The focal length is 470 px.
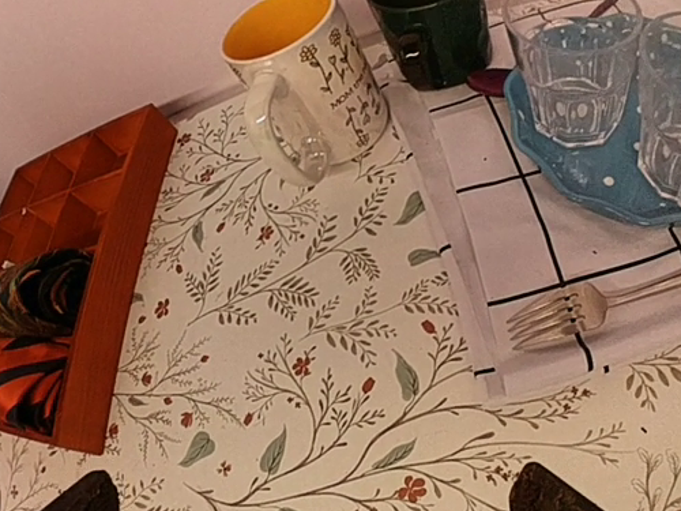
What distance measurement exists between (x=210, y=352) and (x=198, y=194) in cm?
15.8

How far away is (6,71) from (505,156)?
21.14 inches

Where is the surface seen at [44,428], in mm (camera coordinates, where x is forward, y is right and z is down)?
(282, -221, 131)

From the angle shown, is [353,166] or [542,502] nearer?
[542,502]

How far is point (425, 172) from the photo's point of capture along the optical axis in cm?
32.2

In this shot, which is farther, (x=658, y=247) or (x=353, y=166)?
(x=353, y=166)

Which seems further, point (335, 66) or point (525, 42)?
point (335, 66)

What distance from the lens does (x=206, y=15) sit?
409mm

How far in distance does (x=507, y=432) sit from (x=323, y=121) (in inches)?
9.04

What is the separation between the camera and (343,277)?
31.4 cm

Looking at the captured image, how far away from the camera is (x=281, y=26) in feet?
1.036

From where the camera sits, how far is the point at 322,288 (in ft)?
1.038

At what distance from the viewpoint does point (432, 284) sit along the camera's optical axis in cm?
28.7

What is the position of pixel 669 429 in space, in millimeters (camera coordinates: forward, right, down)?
(195, 178, 92)

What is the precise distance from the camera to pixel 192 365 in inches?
12.78

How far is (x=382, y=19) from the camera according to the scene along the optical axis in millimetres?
309

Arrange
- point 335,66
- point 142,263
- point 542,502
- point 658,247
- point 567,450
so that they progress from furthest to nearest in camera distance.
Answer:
point 142,263
point 335,66
point 658,247
point 567,450
point 542,502

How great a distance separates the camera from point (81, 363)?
1.032 ft

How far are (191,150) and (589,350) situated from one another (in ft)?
1.297

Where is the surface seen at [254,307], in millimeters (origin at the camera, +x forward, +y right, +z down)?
(329, -62, 37)

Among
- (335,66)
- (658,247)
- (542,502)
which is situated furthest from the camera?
(335,66)

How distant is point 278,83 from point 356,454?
22.7 centimetres

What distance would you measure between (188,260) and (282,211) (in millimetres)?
91
